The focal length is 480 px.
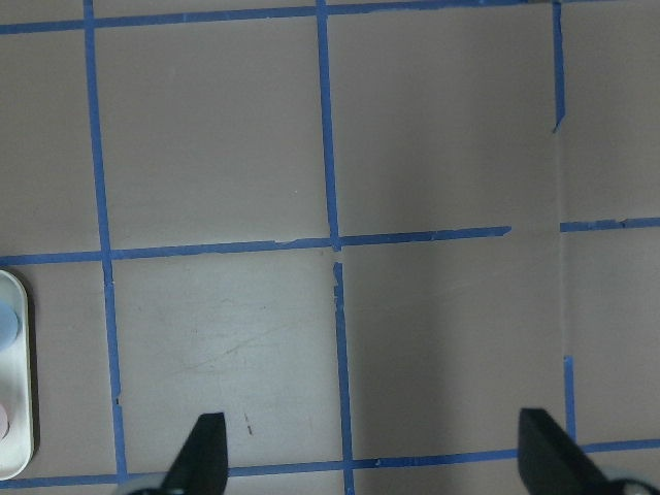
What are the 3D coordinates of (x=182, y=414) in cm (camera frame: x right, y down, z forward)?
(-16.1, 17.6, 51.1)

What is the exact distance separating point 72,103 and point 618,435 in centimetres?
68.1

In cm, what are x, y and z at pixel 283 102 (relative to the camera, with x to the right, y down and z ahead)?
(-5.2, -15.3, 50.0)

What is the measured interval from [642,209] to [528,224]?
12.4 centimetres

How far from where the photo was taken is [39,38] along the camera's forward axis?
494 mm

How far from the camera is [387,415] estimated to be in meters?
0.514

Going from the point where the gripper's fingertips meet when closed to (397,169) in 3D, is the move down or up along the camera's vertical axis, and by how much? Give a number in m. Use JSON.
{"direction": "up", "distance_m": 0.142}

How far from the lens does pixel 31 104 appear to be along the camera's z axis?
0.496 metres

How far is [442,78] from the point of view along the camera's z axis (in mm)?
500

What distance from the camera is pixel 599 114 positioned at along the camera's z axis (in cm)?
50.4

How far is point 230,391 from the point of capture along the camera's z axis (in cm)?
51.1

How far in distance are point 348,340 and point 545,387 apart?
21.8cm

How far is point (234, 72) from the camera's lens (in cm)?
49.8

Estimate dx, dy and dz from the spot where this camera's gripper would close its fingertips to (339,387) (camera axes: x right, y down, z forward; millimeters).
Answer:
(-5, 90, 352)

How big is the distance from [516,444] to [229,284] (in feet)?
1.161

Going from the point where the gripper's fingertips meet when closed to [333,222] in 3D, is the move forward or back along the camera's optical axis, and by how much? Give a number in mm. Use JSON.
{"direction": "forward", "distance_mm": 345}

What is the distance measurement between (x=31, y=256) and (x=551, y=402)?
1.887ft

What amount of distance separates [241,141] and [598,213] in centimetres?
38.5

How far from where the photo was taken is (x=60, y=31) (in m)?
0.494

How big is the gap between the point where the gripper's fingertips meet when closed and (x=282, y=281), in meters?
0.354

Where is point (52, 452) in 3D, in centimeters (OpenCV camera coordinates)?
(-30.1, 21.8, 51.1)

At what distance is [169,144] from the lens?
19.68 inches
